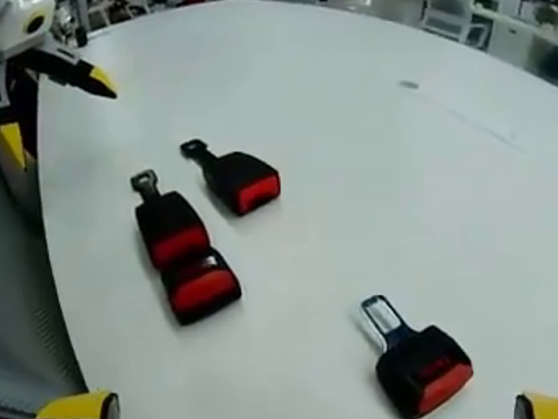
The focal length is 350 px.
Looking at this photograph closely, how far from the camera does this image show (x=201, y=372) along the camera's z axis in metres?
0.213

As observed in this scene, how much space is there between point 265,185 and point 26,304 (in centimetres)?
25.5

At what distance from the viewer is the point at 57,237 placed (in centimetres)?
31.7

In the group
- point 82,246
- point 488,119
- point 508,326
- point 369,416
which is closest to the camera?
point 369,416

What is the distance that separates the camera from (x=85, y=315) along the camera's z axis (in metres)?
0.246

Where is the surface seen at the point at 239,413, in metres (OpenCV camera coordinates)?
(-0.027, 0.127, 0.190)

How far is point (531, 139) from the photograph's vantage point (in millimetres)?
507

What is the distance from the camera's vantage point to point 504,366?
0.670ft

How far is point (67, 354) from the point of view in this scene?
21.8 centimetres

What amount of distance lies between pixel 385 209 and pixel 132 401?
29.5 cm

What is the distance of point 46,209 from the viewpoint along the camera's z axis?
35.2 centimetres

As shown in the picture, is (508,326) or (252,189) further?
(252,189)

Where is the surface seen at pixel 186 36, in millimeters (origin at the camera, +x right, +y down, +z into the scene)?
(-263, -494, 869)

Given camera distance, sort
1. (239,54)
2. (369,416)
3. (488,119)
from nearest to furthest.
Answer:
1. (369,416)
2. (488,119)
3. (239,54)

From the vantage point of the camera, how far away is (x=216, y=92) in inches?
21.87

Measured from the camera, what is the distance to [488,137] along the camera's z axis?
50.2cm

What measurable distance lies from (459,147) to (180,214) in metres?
0.407

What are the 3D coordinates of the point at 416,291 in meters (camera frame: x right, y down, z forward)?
(0.115, 0.066, 0.266)

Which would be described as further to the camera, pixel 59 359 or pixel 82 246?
pixel 82 246

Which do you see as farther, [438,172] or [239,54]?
[239,54]

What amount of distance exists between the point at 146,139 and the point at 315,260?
12.08 inches

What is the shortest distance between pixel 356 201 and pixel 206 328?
0.206 metres

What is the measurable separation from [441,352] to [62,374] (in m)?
0.275
